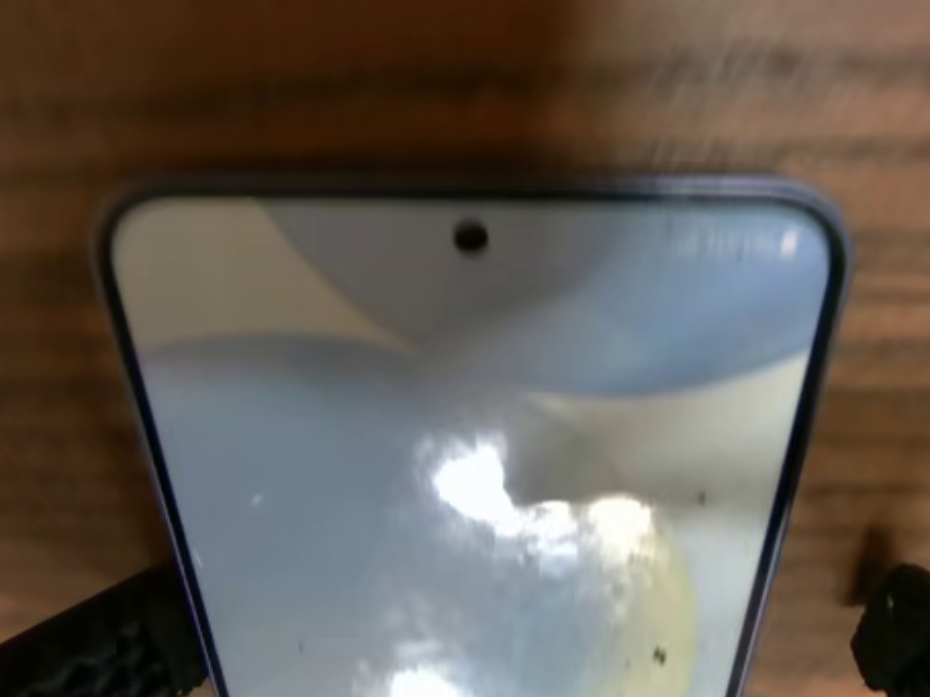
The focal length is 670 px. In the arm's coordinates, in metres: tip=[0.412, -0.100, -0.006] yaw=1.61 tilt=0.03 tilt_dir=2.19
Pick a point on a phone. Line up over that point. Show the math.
Phone: at (475, 377)
Spot straight below the gripper: (504, 603)
Error right in the image ≈ -0.004 m
Error up in the image ≈ 0.038 m
Image right, in the arm's axes = (cos(yaw), sin(yaw)) = (cos(1.61), sin(1.61)) = (-0.039, 0.999)
Image up, in the arm's axes = (-sin(yaw), cos(yaw)) = (-0.999, -0.039)
Move = error right × image right + error up × image up = -0.004 × (-0.039, 0.999) + 0.038 × (-0.999, -0.039) = (-0.038, -0.005) m
New position = tip + move = (0.412, -0.100) + (-0.038, -0.005) = (0.374, -0.105) m
Length of the move = √((-0.038)² + (-0.005)²) = 0.038 m
Lined up before the move (within 0.02 m)? 0.038 ≥ 0.02, so no
